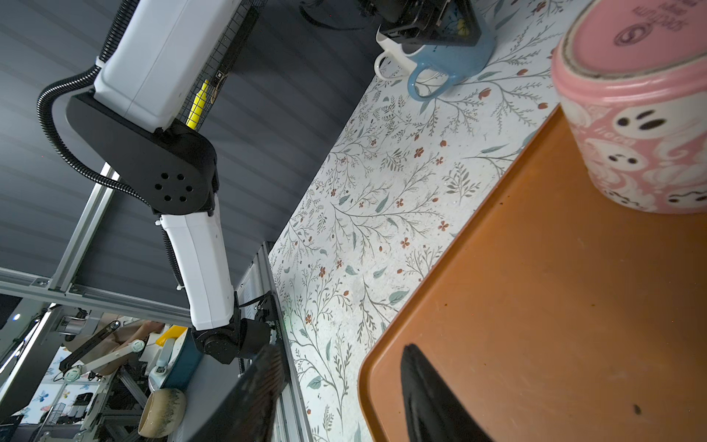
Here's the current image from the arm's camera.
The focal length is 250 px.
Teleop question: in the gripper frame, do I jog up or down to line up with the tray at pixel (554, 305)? down
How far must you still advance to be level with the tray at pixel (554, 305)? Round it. approx. 3 inches
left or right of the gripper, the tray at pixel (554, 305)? right
